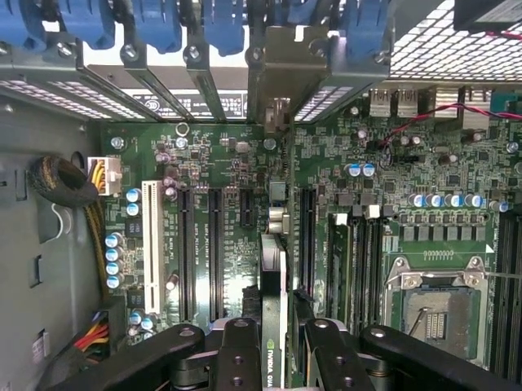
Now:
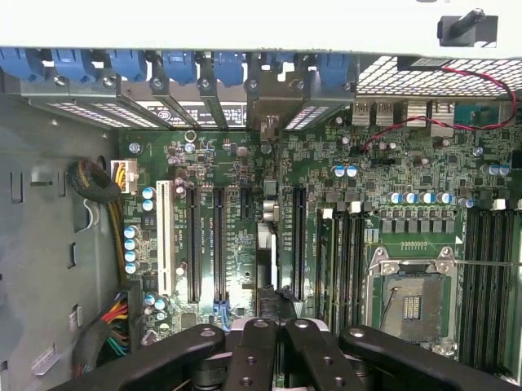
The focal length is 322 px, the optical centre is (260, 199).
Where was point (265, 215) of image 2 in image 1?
[271, 225]
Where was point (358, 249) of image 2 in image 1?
[375, 260]
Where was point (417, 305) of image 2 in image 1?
[442, 322]
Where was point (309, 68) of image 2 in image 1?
[330, 34]
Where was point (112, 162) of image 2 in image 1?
[90, 159]
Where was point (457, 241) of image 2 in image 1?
[488, 250]
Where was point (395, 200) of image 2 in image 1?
[419, 203]
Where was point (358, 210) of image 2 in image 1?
[377, 215]
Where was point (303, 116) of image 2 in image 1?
[317, 101]
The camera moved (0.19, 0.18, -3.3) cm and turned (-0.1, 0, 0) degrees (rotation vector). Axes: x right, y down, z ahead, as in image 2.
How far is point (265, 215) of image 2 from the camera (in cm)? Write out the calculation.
Same point in image 1: (271, 225)
Lens distortion: small
Corrected for the turn = (271, 225) rotated by (0.1, 0, 0) degrees = (271, 224)
Shift in y = 224 - 215 = 9 px, too small to triangulate
Depth by eye ≈ 19.5 cm
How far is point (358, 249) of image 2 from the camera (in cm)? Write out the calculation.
Same point in image 1: (375, 260)
Lens distortion: small
Corrected for the turn = (375, 260) rotated by (0.1, 0, 0) degrees = (375, 259)
Shift in x = 375 - 358 = 17 px
Pixels from centre = 375 - 260 = 115 px
Depth = (focal length · move right - pixels from centre · move ahead) / shift = (322 · 0.19 - 115 · (-3.3)) / 17 = (61.18 - (-379.5)) / 17 = 440.68 / 17 = 25.9 cm
